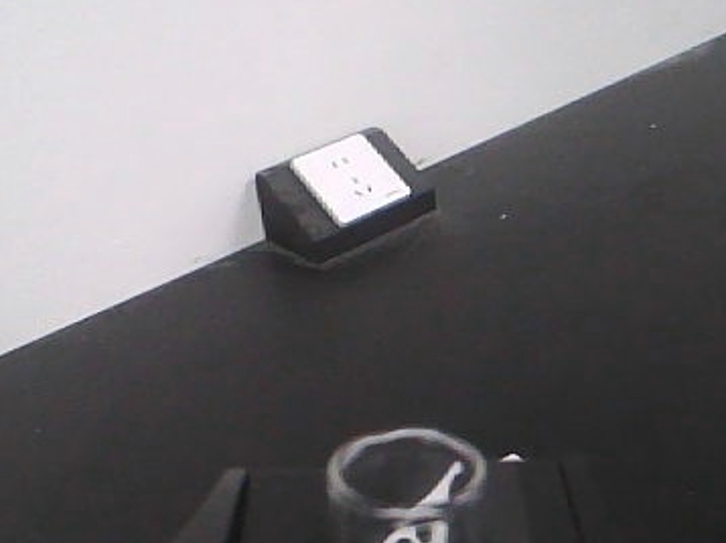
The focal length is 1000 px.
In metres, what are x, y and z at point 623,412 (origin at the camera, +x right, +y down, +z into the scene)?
(0.173, 0.093, 0.655)

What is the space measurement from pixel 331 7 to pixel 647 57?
50.3cm

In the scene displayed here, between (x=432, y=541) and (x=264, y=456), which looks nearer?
(x=432, y=541)

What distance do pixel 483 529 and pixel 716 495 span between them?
1.711 feet

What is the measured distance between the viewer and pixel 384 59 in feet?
3.232

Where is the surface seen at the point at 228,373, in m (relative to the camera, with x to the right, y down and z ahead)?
(-0.102, 0.078, 0.762)

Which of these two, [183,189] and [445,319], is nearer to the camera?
[445,319]

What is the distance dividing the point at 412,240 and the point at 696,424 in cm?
35.6

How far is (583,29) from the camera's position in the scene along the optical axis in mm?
1157

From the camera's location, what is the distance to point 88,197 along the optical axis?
838 millimetres

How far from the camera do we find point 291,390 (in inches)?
28.89

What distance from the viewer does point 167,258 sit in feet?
2.966

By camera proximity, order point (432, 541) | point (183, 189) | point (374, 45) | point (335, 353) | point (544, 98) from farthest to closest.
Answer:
point (544, 98) > point (374, 45) > point (183, 189) > point (335, 353) > point (432, 541)

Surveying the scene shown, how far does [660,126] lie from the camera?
1.082 m

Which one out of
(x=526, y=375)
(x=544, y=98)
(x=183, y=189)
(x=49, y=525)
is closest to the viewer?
(x=49, y=525)

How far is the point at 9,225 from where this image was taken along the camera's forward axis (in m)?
0.803

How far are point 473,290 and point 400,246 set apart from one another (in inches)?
4.46

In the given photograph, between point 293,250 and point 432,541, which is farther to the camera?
point 293,250

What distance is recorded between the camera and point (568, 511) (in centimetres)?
10.9

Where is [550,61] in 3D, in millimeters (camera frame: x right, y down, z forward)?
(214, -239, 1138)

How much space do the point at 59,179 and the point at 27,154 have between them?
3.3 centimetres

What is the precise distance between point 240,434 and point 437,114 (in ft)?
1.584

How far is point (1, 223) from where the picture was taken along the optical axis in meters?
0.799
